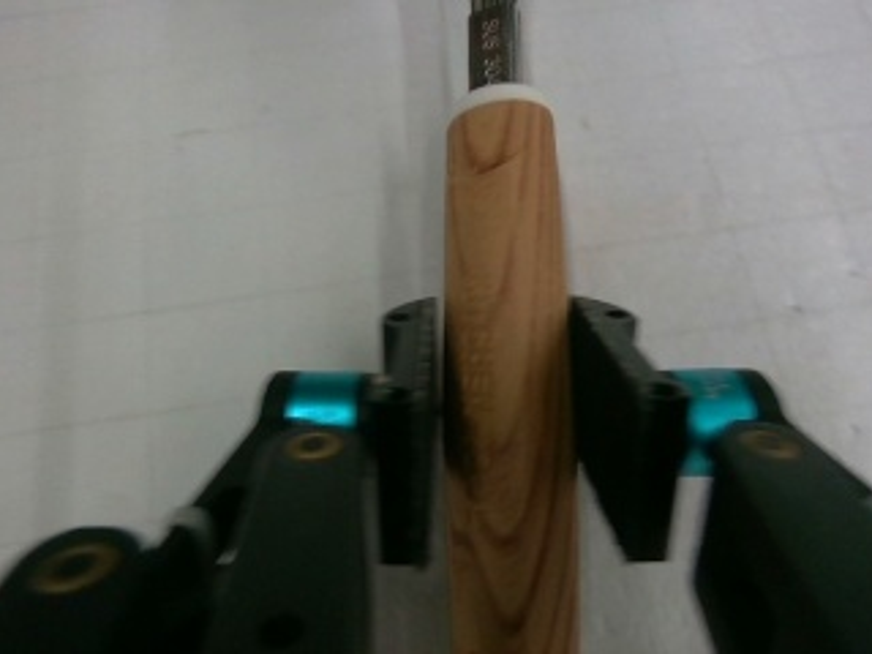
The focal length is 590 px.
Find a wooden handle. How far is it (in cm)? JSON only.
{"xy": [508, 361], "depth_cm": 8.0}
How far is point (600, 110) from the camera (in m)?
0.130
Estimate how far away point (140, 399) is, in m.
0.112
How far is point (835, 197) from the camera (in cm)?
12.4
